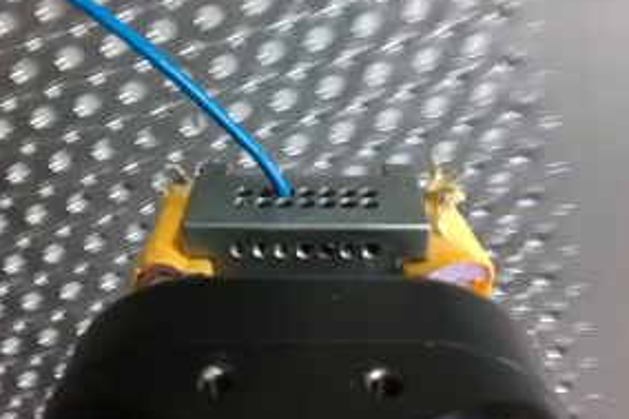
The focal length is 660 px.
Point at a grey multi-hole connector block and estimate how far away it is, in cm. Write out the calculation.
Pixel: (348, 227)
Edge pixels: (184, 219), (426, 219)
Size in pixels = 426 − 184 = 242 px
True size ≈ 4.3 cm
Depth = focal length × true size / size in pixels = 660 × 4.3 / 242 = 11.7 cm
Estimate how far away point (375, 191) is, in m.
0.12
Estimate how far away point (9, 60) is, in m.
0.28
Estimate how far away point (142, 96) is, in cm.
28.0
